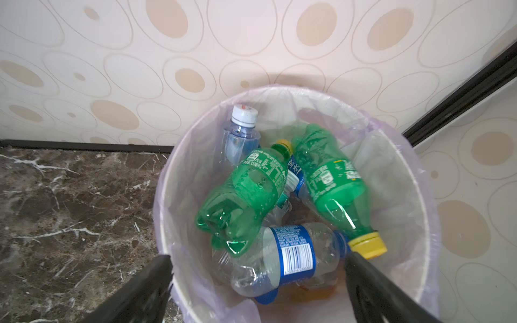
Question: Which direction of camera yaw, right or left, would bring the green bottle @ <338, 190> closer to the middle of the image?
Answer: right

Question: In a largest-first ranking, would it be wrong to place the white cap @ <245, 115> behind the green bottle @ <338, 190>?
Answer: no

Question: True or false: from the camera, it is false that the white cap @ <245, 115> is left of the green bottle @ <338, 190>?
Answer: false

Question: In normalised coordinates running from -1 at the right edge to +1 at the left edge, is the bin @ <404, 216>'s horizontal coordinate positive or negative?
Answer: negative

